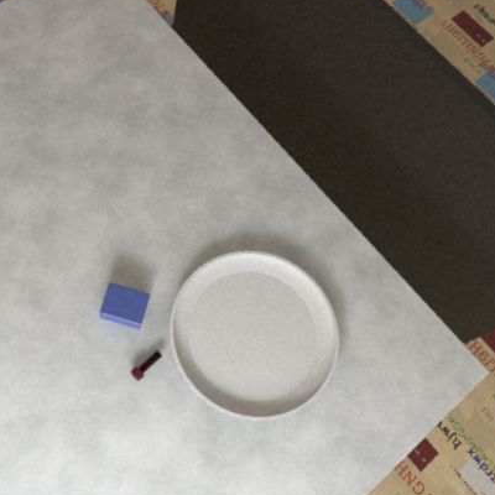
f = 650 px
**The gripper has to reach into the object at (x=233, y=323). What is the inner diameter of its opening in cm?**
20.2

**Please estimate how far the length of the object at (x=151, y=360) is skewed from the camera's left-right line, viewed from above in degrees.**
46

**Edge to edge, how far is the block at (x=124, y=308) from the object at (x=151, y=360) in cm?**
3.3

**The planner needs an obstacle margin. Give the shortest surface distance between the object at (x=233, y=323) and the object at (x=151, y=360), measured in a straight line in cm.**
1.4

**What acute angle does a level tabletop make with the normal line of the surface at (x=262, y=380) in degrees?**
90

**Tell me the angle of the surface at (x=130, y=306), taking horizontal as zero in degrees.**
0

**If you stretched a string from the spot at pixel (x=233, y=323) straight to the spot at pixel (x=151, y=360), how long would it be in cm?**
11.3

